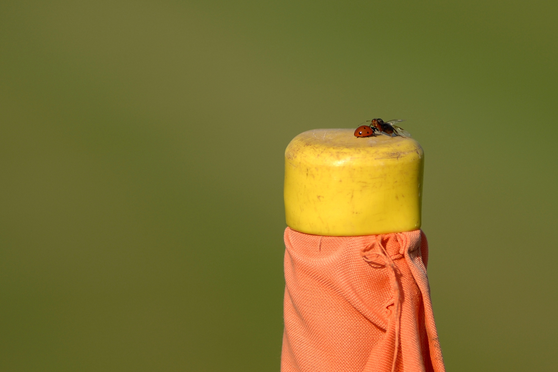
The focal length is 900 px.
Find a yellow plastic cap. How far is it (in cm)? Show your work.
Location: (352, 183)
Edges: (285, 181), (422, 186)
Size in the image = √((422 − 285)² + (186 − 181)²) = 137 px
True size ≈ 4.0 cm
Depth = focal length × true size / size in the image = 900 × 4.0 / 137 = 26.3 cm
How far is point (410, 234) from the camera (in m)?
0.266
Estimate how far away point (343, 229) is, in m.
0.264
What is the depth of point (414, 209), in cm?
26.8
